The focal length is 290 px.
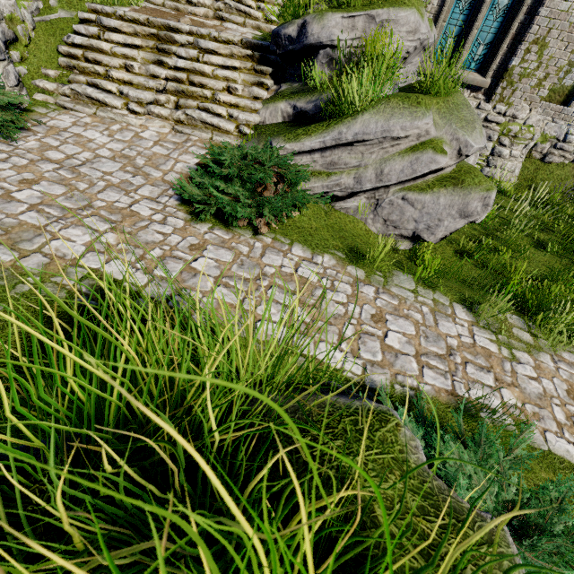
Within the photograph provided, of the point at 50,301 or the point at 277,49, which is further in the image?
the point at 277,49

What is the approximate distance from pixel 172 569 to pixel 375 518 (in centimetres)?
65

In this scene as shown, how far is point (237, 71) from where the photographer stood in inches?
272

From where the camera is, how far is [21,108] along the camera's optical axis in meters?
5.79

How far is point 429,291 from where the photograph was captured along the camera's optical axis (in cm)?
476

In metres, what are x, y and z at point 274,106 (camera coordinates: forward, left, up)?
(6.36, 0.27, 4.01)

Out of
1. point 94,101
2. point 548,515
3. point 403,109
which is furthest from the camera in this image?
point 94,101

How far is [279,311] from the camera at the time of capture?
367cm

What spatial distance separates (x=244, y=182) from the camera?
479 centimetres

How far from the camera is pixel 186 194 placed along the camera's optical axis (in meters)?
4.55

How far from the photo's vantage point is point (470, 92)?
31.8 ft

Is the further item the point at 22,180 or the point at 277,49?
the point at 277,49

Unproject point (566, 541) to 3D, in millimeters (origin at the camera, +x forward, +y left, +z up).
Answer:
(1865, -1816, -1652)

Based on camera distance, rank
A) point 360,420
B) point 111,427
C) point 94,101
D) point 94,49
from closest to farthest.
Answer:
point 111,427 < point 360,420 < point 94,101 < point 94,49

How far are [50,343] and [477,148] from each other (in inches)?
264

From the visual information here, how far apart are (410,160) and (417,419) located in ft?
14.2

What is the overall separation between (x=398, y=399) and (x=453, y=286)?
2.99m

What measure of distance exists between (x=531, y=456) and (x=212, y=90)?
26.9 feet

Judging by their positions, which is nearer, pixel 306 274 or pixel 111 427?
pixel 111 427

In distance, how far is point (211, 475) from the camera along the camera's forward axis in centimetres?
38

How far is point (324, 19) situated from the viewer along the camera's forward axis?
562cm

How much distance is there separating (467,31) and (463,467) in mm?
12252

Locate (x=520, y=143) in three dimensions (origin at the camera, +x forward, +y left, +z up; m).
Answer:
(9.83, -8.00, 4.93)
